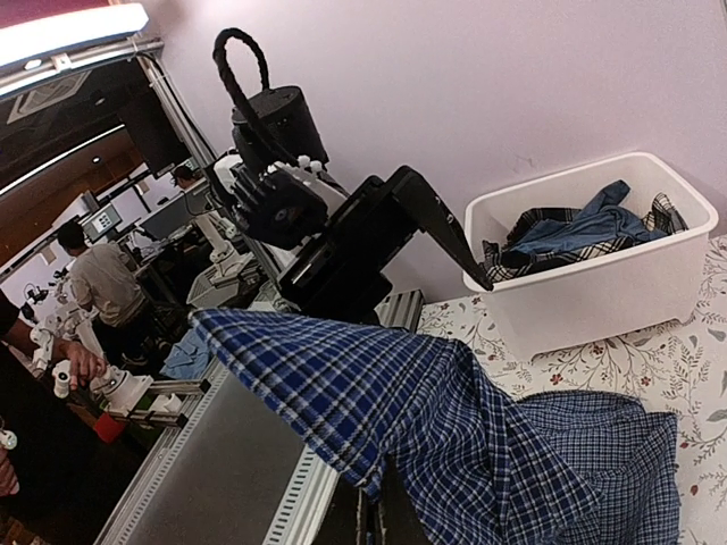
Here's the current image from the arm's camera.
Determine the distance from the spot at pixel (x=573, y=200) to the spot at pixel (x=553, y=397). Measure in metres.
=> 0.344 metres or so.
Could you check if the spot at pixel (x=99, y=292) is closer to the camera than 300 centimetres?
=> Yes
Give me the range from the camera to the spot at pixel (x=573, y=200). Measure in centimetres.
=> About 59.5 centimetres from the camera.
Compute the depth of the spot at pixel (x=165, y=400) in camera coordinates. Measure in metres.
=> The camera is 0.907 metres from the spot at pixel (x=165, y=400).
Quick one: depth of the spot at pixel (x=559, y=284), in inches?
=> The spot at pixel (x=559, y=284) sits about 16.1 inches away.
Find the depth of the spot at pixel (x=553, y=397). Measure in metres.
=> 0.440 metres from the camera.
